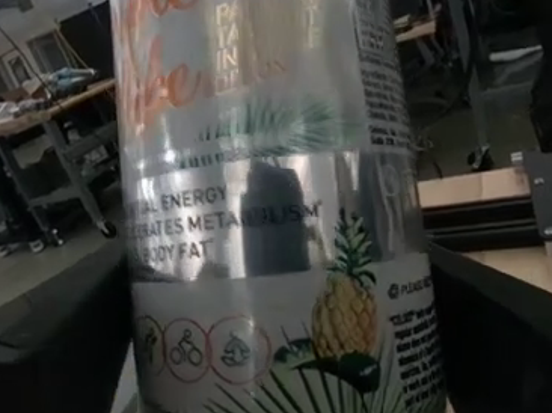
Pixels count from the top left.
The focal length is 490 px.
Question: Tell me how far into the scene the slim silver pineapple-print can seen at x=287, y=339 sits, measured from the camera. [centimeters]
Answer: About 7.4 centimeters from the camera.

